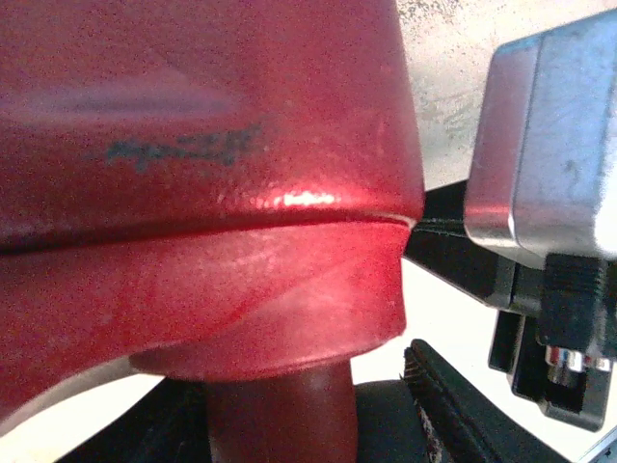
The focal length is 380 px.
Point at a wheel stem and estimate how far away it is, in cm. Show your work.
Pixel: (280, 415)
Opposite edges: (208, 425), (355, 410)
Size in pixels = sqrt((355 - 208)^2 + (425 - 410)^2) = 148 px
Actual size ≈ 2.9 cm
Depth = focal length * actual size / size in pixels = 380 * 2.9 / 148 = 7.4 cm
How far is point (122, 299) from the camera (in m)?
0.05
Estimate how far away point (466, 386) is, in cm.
6.8
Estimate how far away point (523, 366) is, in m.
0.13
